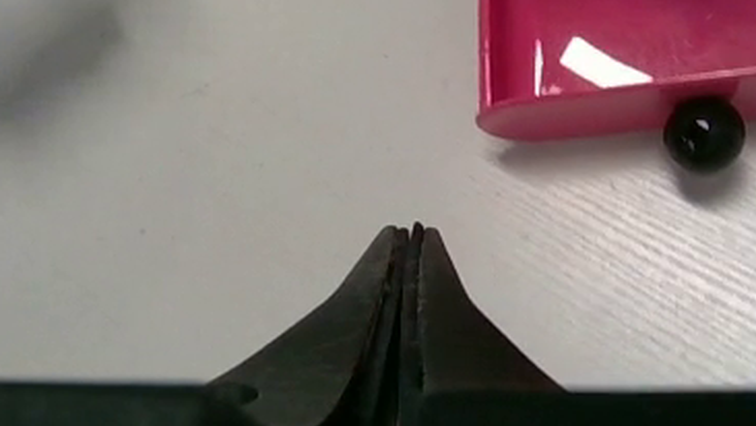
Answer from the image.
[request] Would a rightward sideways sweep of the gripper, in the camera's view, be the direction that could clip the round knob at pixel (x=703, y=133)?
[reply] yes
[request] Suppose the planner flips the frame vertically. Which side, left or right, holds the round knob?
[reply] right
